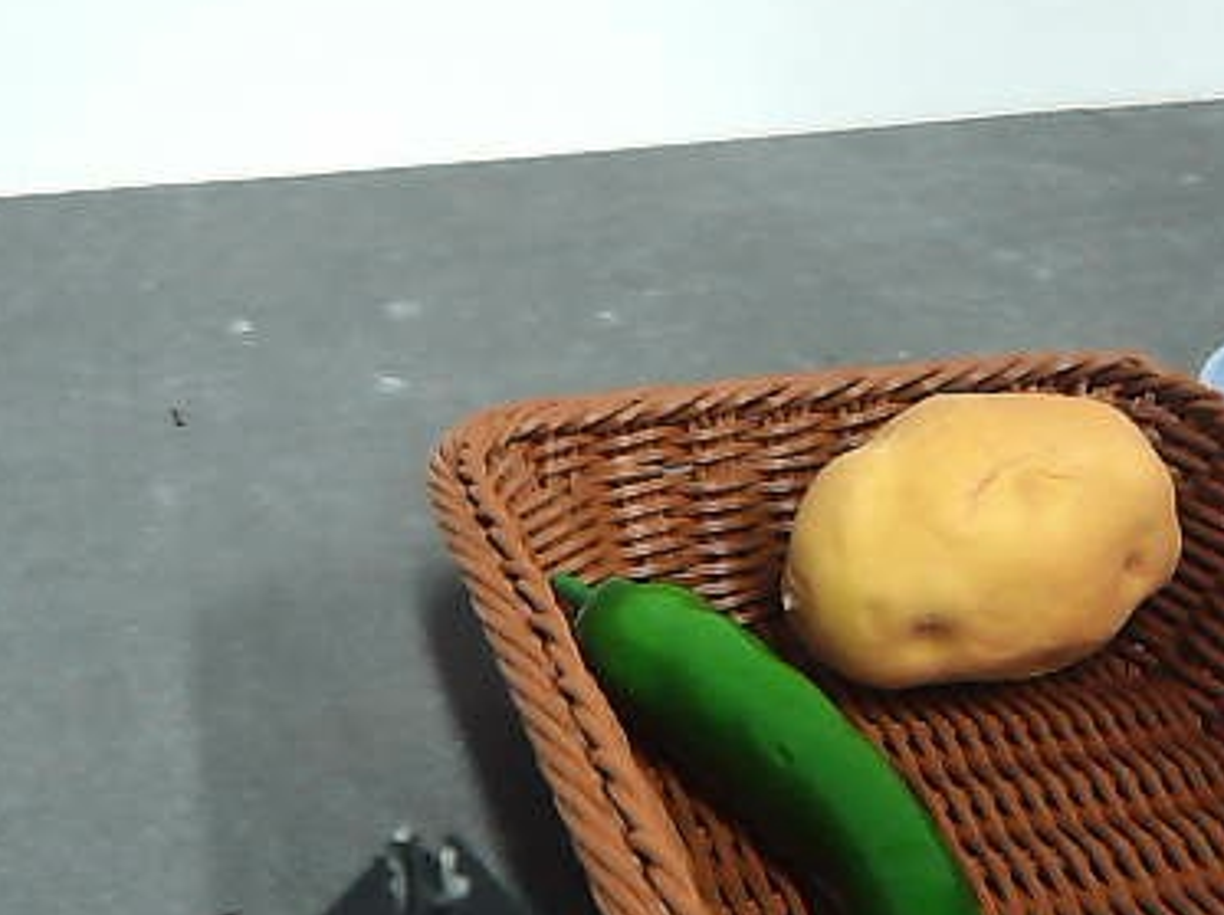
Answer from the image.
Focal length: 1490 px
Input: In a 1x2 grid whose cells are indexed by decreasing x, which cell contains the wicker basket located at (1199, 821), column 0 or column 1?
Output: column 0
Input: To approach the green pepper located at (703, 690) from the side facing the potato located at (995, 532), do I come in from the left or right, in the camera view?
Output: right
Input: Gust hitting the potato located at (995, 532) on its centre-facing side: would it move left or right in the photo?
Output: right
